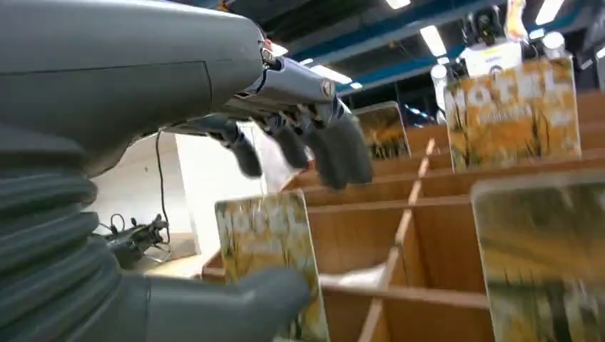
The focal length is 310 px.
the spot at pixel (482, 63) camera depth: 191.4 cm.
